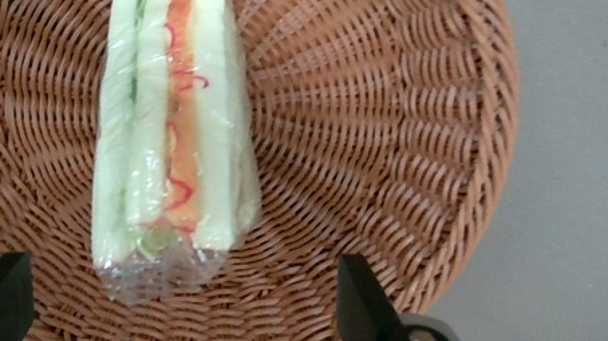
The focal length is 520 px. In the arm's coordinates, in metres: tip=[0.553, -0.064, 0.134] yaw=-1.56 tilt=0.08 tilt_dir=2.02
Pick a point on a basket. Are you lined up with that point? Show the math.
Basket: pixel (398, 103)
Spot straight below the gripper: (191, 251)
Gap right in the picture ≈ 0.094 m
Gap up in the picture ≈ 0.024 m
Picture right, in the arm's axes = (cos(yaw), sin(yaw)) = (cos(-1.56), sin(-1.56)) = (0.011, -1.000)
Picture up, in the arm's axes = (-sin(yaw), cos(yaw)) = (1.000, 0.011)
Move = gap right × picture right + gap up × picture up = 0.094 × (0.011, -1.000) + 0.024 × (1.000, 0.011) = (0.025, -0.094) m
Goal = tip + move = (0.553, -0.064) + (0.025, -0.094) = (0.578, -0.158) m
Length of the move = √(0.025² + (-0.094)²) = 0.097 m
Lined up (within 0.02 m)? 0.097 ≥ 0.02, so no
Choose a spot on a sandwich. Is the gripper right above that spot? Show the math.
Sandwich: pixel (172, 130)
Spot straight below the gripper: (191, 251)
Gap right in the picture ≈ -0.009 m
Gap up in the picture ≈ 0.036 m
Picture right, in the arm's axes = (cos(yaw), sin(yaw)) = (cos(-1.56), sin(-1.56)) = (0.011, -1.000)
Picture up, in the arm's axes = (-sin(yaw), cos(yaw)) = (1.000, 0.011)
Move = gap right × picture right + gap up × picture up = -0.009 × (0.011, -1.000) + 0.036 × (1.000, 0.011) = (0.036, 0.009) m
Goal = tip + move = (0.553, -0.064) + (0.036, 0.009) = (0.589, -0.055) m
Length of the move = √(0.036² + 0.009²) = 0.037 m
Lined up (within 0.02 m)? 0.037 ≥ 0.02, so no
